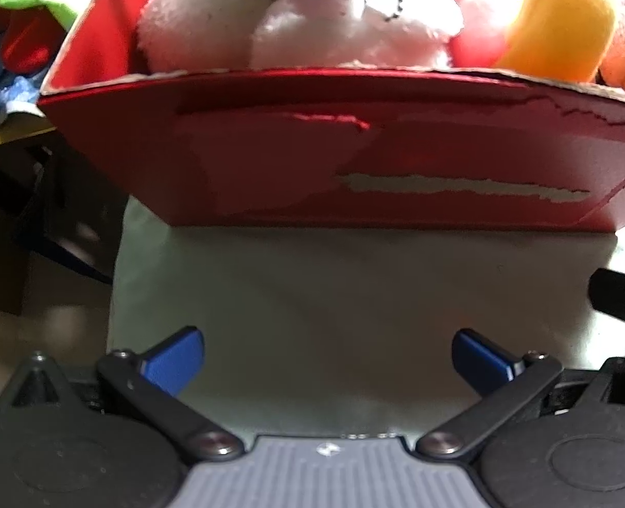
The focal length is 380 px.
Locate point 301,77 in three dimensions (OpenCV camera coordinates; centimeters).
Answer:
(-0.3, -5.0, 10.1)

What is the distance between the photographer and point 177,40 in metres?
0.15

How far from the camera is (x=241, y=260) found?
226 mm

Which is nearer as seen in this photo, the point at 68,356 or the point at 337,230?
the point at 337,230

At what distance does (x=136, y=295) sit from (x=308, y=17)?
0.19 meters

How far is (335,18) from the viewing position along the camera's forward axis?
10.7 centimetres

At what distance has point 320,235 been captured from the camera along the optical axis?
226 millimetres

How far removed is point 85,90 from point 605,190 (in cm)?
22.4

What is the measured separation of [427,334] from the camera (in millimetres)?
206

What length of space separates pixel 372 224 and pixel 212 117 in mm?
123

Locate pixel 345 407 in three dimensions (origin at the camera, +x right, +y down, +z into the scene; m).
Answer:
(0.017, 0.085, 0.200)

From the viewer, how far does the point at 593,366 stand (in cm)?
18.9

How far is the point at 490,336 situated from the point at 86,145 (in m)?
0.23

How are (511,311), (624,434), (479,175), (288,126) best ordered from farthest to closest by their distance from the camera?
(511,311), (479,175), (288,126), (624,434)

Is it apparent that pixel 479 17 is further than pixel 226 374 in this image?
No

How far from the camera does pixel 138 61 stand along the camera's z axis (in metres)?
0.16

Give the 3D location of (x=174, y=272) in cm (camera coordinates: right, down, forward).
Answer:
(-8.6, 1.2, 22.7)

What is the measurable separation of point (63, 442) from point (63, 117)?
113mm

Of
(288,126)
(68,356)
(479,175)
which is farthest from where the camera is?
(68,356)

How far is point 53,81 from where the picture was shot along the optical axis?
104 mm

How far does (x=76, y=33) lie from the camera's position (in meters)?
0.11

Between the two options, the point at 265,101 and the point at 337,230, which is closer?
the point at 265,101
